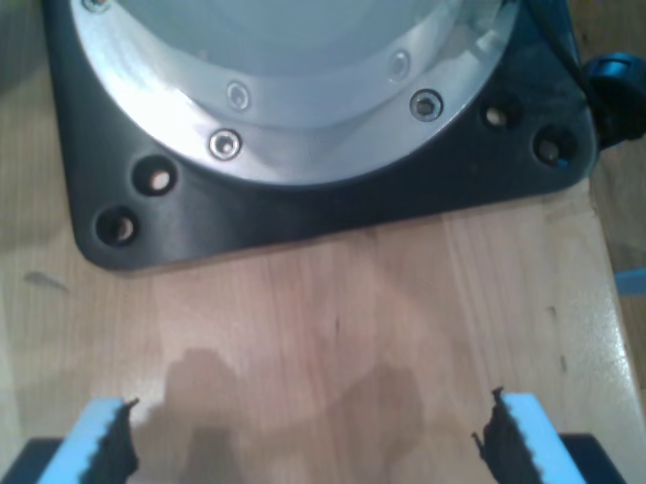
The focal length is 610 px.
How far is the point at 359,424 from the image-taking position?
169mm

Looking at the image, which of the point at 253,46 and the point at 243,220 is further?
the point at 243,220

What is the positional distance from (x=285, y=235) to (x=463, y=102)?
0.059 m

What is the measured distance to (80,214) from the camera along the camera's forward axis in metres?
0.171

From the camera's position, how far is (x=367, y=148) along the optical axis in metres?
0.155

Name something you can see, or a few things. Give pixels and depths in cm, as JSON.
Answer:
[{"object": "black arm base plate", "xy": [304, 216], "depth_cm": 17.0}, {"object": "wooden counter", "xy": [333, 314], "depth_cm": 17.2}]

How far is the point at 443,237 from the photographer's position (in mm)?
173

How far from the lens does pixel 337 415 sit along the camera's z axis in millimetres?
169

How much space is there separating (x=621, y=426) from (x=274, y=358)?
0.096 meters

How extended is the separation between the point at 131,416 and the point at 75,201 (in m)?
0.062

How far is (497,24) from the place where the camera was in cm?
14.2

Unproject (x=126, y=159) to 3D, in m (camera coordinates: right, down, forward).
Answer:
(-0.055, -0.024, 0.172)

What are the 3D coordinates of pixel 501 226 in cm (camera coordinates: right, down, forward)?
(4.9, -0.6, 17.2)

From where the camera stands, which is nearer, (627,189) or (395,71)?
(395,71)

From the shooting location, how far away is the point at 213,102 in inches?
5.30

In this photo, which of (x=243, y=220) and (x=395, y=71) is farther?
(x=243, y=220)

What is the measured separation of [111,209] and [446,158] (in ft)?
0.303

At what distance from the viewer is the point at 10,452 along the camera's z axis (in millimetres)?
171
